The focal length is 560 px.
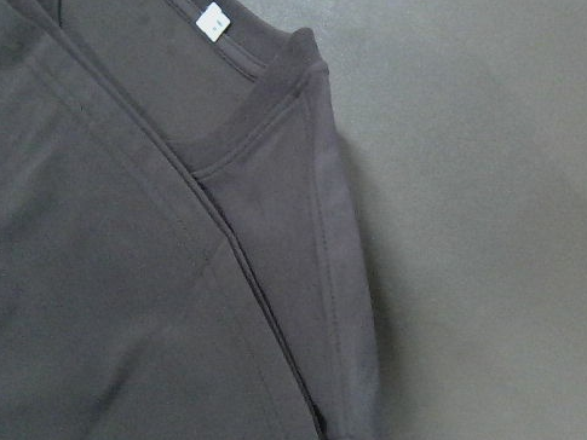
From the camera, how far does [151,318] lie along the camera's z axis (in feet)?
0.872

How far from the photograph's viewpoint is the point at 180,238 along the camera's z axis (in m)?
0.267

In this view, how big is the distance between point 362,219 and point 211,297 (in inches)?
3.08

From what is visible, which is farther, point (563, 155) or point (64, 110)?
point (64, 110)

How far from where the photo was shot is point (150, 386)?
10.21 inches

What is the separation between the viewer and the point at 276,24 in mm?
274

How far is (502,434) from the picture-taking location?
0.228m

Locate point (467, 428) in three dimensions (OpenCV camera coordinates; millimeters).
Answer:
(74, 88, 231)

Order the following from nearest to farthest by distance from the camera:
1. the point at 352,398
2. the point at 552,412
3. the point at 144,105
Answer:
the point at 352,398 < the point at 552,412 < the point at 144,105

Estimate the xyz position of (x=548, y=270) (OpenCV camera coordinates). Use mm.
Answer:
(109, 21, 233)

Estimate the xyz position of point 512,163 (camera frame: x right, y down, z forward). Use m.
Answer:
(0.096, -0.025, 0.242)

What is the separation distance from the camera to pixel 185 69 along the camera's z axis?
28.3cm

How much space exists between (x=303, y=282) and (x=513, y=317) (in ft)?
0.299

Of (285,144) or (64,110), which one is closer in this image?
(285,144)

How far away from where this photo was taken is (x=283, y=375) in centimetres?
23.6

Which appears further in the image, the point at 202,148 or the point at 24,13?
the point at 24,13

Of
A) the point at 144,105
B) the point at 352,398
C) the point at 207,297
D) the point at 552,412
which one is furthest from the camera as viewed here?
the point at 144,105

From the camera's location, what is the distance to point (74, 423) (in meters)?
0.265

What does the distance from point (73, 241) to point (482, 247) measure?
19.6 cm

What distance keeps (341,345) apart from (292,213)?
0.064 m

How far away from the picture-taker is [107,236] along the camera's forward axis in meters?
0.279

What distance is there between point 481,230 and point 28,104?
23.6 centimetres

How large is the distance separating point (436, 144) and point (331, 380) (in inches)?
4.49
